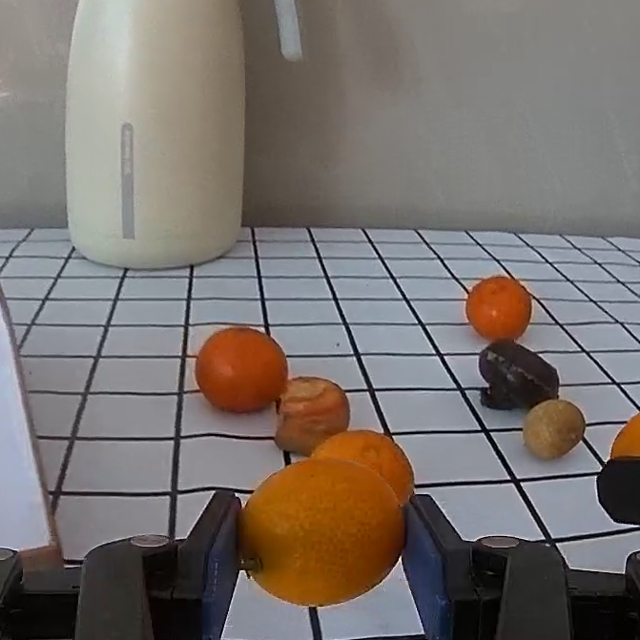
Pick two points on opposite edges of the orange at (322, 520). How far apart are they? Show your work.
Actual size ~ 3.0 cm
Endpoints: (322, 458), (322, 606)
Size in the image = 606 - 458 = 148 px
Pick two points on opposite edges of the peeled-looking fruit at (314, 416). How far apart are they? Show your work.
Actual size ~ 3.0 cm
Endpoints: (278, 413), (349, 420)
Size in the image = sqrt((349 - 278)**2 + (420 - 413)**2) = 71 px
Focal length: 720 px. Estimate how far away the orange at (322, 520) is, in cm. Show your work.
Depth = focal length * actual size / size in the image = 720 * 3.0 / 148 = 14.6 cm
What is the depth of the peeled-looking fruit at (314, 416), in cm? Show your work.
Depth = focal length * actual size / size in the image = 720 * 3.0 / 71 = 30.4 cm
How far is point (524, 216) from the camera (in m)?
0.662
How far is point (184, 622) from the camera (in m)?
0.100
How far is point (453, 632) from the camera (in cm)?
10.1
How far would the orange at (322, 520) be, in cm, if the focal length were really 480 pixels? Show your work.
Depth = focal length * actual size / size in the image = 480 * 3.0 / 148 = 9.7 cm
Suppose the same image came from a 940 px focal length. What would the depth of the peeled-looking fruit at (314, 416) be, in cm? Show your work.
Depth = focal length * actual size / size in the image = 940 * 3.0 / 71 = 39.7 cm
